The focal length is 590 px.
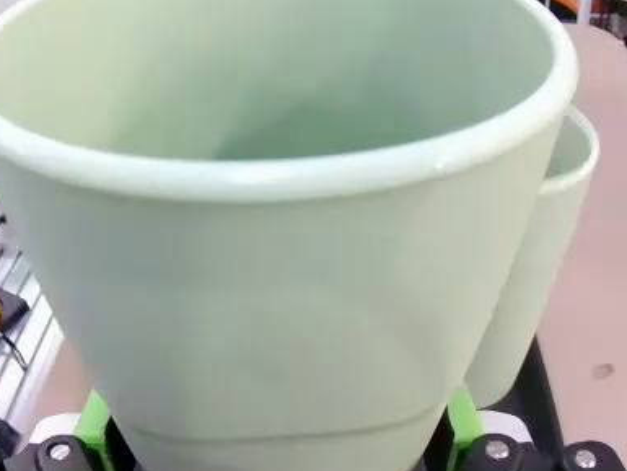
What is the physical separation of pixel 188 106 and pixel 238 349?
0.068m

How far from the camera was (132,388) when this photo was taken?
79mm

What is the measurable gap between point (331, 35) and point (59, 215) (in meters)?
0.074

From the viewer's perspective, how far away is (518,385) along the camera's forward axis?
1.076 ft

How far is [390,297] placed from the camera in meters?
0.064

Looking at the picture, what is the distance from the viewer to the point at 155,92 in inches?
4.41

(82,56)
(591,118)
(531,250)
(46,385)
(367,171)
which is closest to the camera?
(367,171)

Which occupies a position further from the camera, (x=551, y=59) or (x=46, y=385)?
(x=46, y=385)

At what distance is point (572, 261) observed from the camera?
1.342ft

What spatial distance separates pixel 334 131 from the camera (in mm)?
125

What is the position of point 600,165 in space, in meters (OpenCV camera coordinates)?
(0.265, -0.061, 0.499)

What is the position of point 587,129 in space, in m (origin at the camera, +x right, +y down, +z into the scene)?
(0.122, -0.045, 0.240)

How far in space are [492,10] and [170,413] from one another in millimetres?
80

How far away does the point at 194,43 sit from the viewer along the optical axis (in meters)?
0.111

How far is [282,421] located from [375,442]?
0.019 metres

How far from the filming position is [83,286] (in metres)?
0.065

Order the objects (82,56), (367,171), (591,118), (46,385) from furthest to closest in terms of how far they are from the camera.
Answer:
(591,118) → (46,385) → (82,56) → (367,171)

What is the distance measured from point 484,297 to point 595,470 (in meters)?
0.046

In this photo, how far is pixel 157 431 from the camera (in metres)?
0.086

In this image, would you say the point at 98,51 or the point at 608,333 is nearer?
the point at 98,51

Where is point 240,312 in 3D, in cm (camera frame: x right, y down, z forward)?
(-0.8, 0.8, 6.2)

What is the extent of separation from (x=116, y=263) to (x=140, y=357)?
0.057ft

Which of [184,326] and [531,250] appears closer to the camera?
[184,326]
